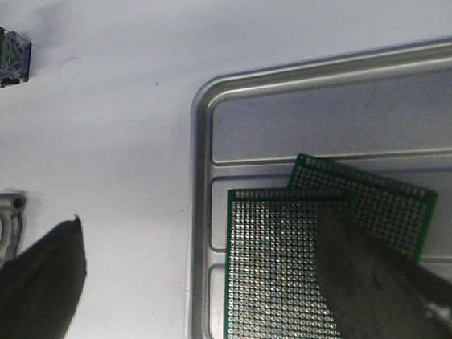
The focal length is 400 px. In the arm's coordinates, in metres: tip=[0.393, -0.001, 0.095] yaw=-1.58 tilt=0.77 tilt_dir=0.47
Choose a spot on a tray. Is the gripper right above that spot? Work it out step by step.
Tray: at (206, 163)
Where the gripper would land: (276, 251)
Offset right in the picture: about -0.034 m
Offset up in the picture: about 0.047 m
Picture right, in the arm's axes = (cos(yaw), sin(yaw)) = (cos(-1.58), sin(-1.58)) = (-0.009, -1.000)
Picture up, in the arm's axes = (-sin(yaw), cos(yaw)) = (1.000, -0.009)
Move = offset right * picture right + offset up * picture up = -0.034 * (-0.009, -1.000) + 0.047 * (1.000, -0.009) = (0.047, 0.034) m
Target = tip + move = (0.393, -0.001) + (0.047, 0.034) = (0.440, 0.033) m
Length of the move = sqrt(0.047^2 + 0.034^2) = 0.058 m
Lined up (within 0.02 m)? 0.058 >= 0.02, so no
